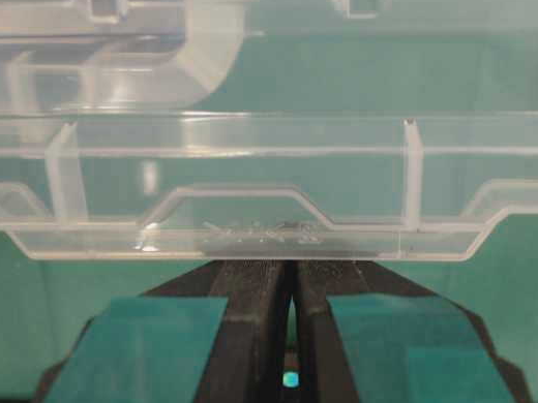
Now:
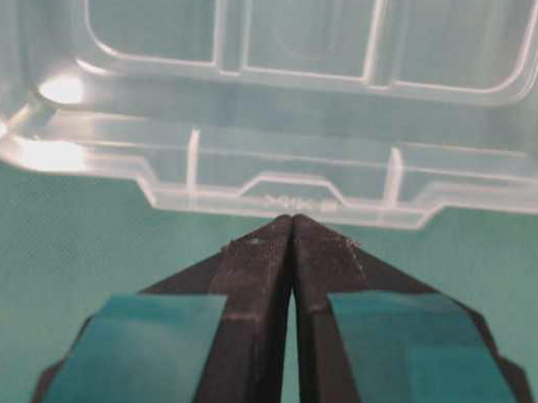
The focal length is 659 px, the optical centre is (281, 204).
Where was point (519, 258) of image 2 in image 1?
out of view
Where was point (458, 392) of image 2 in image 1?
on the gripper
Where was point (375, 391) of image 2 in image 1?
on the gripper
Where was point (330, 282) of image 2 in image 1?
on the gripper
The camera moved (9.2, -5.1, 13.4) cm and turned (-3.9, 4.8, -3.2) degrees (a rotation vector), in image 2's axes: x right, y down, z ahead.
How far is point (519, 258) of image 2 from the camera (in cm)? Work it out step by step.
Match in image 1: out of view, so can't triangulate
Depth ≈ 24.3 cm
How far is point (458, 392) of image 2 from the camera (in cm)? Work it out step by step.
Match in image 1: it moves with the camera, so can't triangulate
Depth ≈ 6.9 cm
